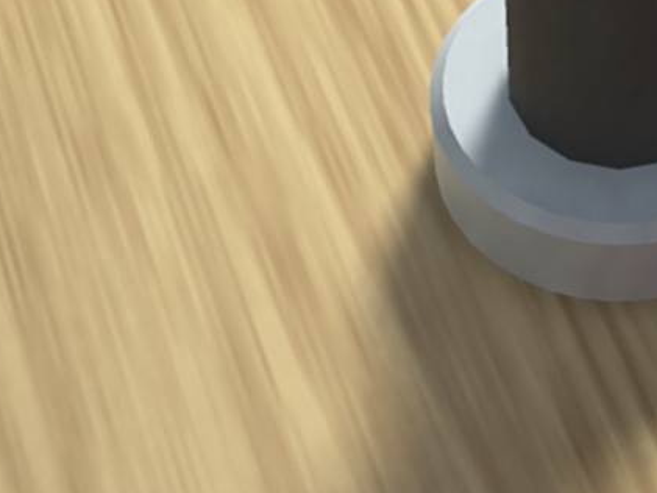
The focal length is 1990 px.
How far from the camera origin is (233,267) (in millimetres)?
567

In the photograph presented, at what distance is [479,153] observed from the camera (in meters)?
0.538

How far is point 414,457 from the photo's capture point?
0.526 m

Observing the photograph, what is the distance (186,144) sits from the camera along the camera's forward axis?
1.951 feet

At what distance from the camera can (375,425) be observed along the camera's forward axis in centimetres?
53.3

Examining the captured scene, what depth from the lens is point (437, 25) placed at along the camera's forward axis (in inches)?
24.09

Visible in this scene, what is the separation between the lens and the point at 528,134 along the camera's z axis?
54.0 cm

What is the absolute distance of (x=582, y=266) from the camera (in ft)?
1.744

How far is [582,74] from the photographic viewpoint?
0.503 meters
